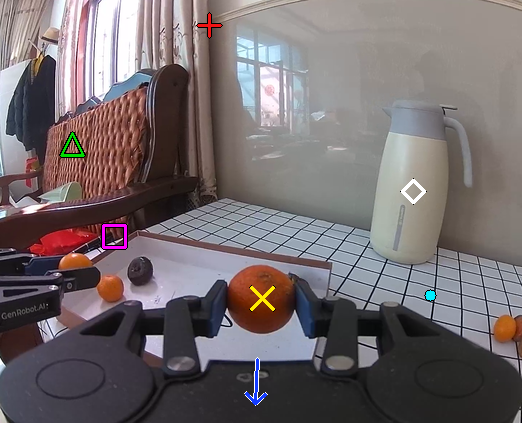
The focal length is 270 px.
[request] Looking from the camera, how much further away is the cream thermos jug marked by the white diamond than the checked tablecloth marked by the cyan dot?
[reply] 51mm.
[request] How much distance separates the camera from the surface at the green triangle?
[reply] 1079mm.
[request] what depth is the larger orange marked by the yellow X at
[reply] 121mm.
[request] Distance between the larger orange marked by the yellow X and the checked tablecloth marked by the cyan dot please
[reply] 333mm.
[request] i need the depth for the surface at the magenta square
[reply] 748mm.
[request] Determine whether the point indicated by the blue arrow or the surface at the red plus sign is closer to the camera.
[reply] The point indicated by the blue arrow.
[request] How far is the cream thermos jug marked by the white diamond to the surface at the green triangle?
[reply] 1402mm.
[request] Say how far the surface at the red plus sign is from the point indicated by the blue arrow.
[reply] 896mm.
